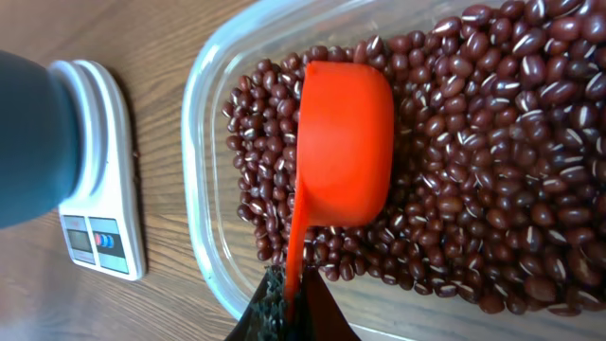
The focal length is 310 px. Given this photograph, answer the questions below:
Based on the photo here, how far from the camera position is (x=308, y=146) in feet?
0.309

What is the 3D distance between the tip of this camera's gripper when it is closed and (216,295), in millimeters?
43

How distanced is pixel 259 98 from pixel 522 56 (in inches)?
3.55

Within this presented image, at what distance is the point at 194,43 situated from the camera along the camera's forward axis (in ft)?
0.773

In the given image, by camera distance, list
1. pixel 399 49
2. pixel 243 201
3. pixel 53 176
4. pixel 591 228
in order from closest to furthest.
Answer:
1. pixel 591 228
2. pixel 399 49
3. pixel 243 201
4. pixel 53 176

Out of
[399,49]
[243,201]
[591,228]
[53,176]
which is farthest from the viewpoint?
[53,176]

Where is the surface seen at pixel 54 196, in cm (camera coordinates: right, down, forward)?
(-21.5, 2.4, 26.7)

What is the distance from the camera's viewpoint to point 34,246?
0.502 m

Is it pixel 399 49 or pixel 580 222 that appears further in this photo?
pixel 399 49

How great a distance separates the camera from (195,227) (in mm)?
126

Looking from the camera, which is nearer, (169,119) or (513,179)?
(513,179)

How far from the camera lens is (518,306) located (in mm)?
90

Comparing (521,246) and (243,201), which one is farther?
(243,201)

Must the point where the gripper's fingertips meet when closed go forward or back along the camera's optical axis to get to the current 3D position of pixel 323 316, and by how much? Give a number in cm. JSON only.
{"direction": "back", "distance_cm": 3.3}

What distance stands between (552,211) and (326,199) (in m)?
0.066

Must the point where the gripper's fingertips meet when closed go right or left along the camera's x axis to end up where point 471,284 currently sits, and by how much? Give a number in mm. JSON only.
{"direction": "right", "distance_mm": 57}

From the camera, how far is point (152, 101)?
273 mm

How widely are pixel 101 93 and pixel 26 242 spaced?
0.433 meters

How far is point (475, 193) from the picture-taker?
11.0 cm

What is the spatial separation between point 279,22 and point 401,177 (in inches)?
2.88

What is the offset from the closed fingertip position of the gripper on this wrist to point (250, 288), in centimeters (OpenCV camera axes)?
(-3.5, 4.9, 12.1)

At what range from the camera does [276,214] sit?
0.134m

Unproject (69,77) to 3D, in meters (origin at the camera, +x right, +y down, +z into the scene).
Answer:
(-0.208, -0.083, 0.274)

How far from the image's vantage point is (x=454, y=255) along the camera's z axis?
11.0 cm

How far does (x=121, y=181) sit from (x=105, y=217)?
47mm

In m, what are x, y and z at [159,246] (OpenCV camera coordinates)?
(-0.129, 0.071, 0.281)

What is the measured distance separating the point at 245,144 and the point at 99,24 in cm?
30.6
